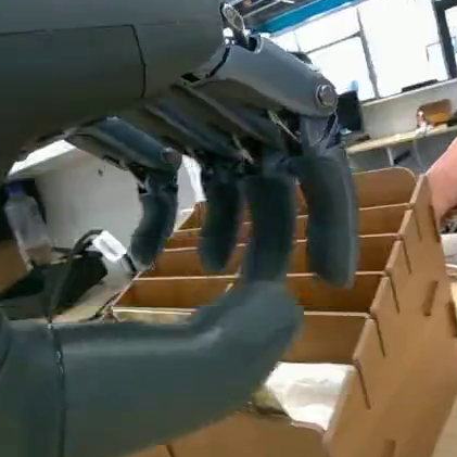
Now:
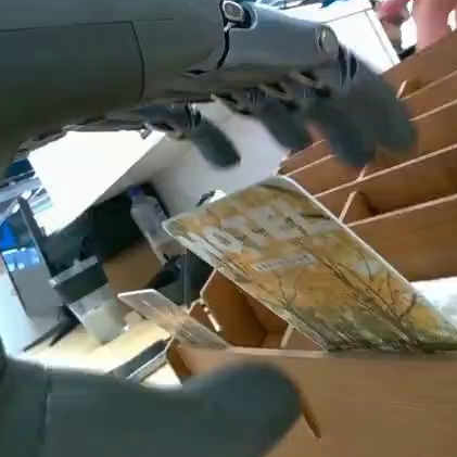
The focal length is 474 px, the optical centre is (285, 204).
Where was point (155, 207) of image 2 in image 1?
[32, 210]
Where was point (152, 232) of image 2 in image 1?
[23, 234]
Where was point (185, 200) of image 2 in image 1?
[66, 208]
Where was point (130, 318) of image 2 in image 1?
out of view
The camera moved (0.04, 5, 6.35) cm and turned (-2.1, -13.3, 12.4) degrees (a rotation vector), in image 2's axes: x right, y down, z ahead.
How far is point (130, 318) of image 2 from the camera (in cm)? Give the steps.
In image 1: out of view, so can't triangulate
Depth: about 83.9 cm
